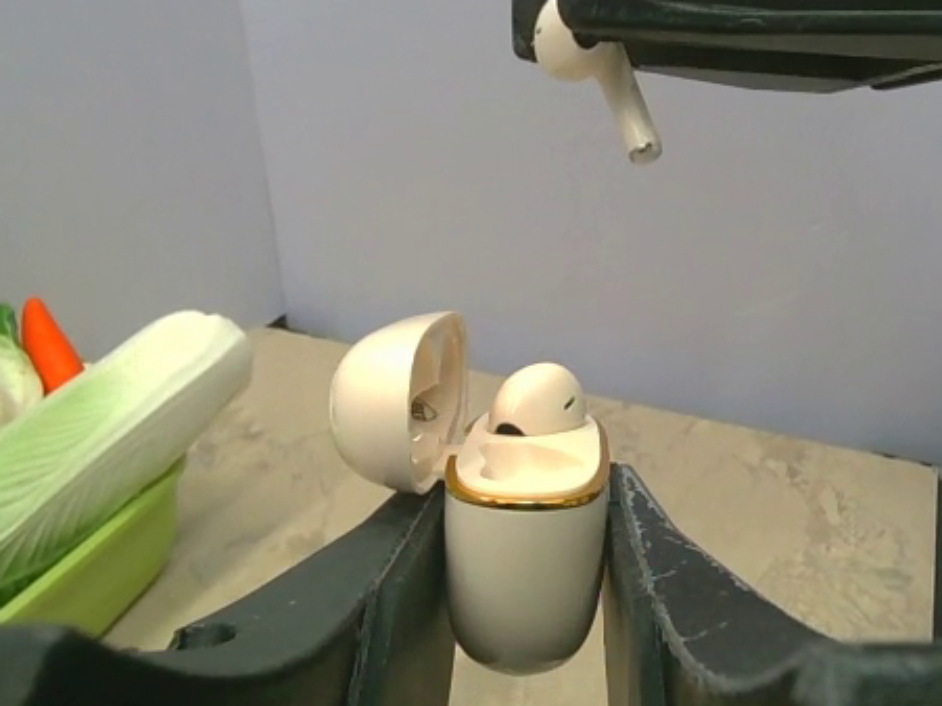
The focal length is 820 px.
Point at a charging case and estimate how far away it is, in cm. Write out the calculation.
Pixel: (525, 496)
Edge pixels: (397, 322), (590, 630)
Size in pixels = √((590 − 397)² + (630 − 322)²) = 363 px
Actual size ≈ 5.2 cm
Depth = focal length × actual size / size in pixels = 820 × 5.2 / 363 = 11.7 cm
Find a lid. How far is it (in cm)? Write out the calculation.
Pixel: (399, 385)
Edge pixels: (398, 322), (398, 489)
Size in pixels = 489 − 322 = 167 px
Actual size ≈ 2.3 cm
Depth = focal length × actual size / size in pixels = 820 × 2.3 / 167 = 11.3 cm
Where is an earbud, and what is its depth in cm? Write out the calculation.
Pixel: (571, 61)
Edge pixels: (541, 13), (659, 139)
Size in pixels = √((659 − 541)² + (139 − 13)²) = 173 px
Actual size ≈ 2.8 cm
Depth = focal length × actual size / size in pixels = 820 × 2.8 / 173 = 13.3 cm
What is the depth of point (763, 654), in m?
0.069
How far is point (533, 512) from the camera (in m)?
0.107
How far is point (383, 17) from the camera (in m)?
0.742
